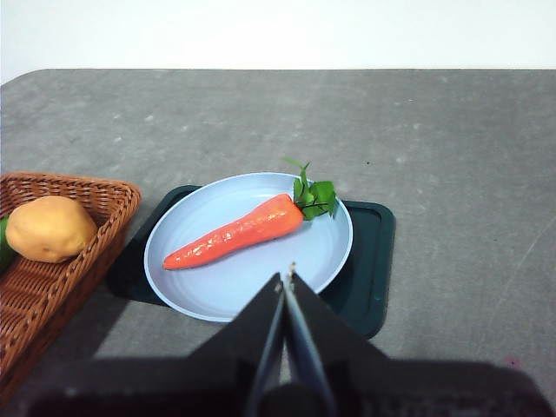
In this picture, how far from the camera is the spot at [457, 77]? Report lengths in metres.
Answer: 0.64 metres
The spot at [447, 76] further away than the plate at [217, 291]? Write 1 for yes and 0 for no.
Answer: 1
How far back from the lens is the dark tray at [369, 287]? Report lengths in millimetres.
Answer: 344 millimetres
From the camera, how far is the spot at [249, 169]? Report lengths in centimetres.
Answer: 51 centimetres
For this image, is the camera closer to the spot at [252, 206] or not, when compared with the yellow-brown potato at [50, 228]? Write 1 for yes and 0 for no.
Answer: 0
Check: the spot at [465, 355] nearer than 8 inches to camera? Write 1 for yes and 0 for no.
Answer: 0
